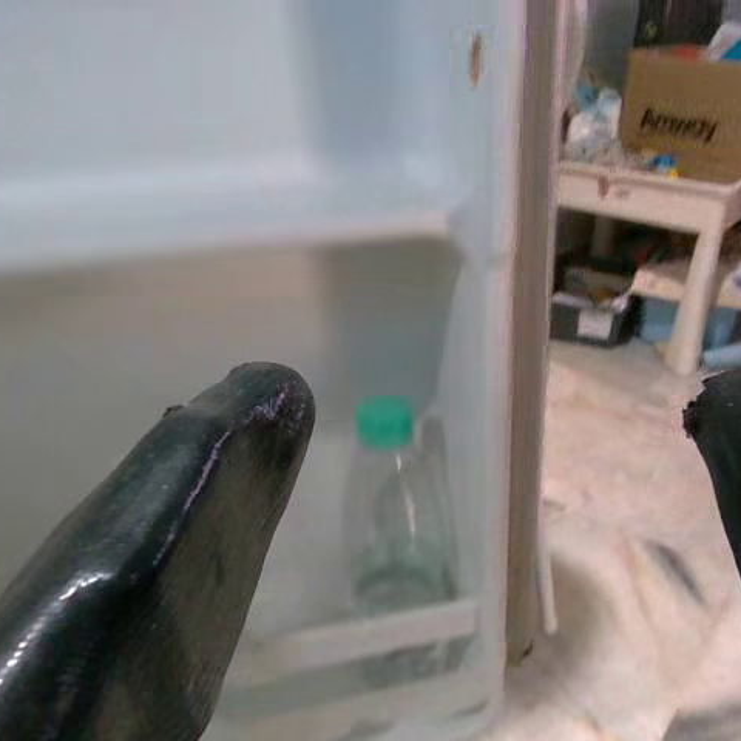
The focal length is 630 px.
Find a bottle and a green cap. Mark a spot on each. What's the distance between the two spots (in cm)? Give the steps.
Bottle: at (399, 541), depth ≈ 36.9 cm
Green cap: at (385, 420), depth ≈ 33.6 cm
Difference across the image ≈ 7.4 cm
Depth difference = 36.9 − 33.6 = 3.3 cm
Total distance = √(difference across the image² + depth difference²) = √(7.4² + 3.3²) = 8.1 cm
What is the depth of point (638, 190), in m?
1.28
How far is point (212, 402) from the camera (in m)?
0.08
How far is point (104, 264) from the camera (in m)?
0.23
